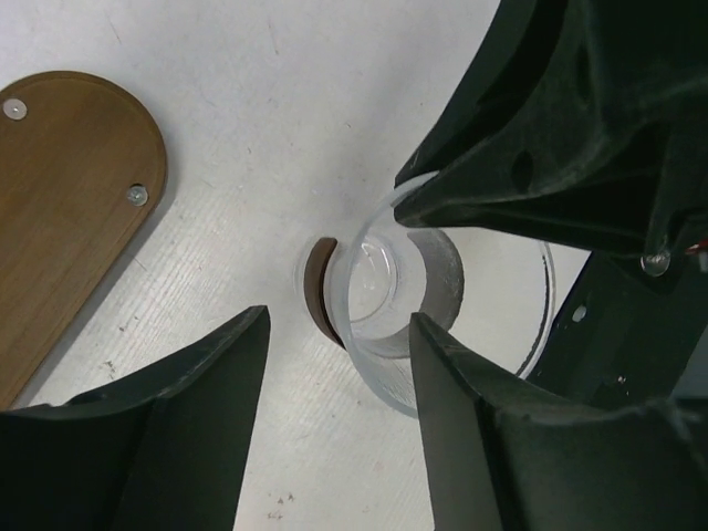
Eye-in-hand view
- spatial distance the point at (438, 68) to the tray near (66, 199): 26.6 cm.
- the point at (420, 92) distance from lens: 32.1 cm.
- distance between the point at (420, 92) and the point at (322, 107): 7.6 cm.
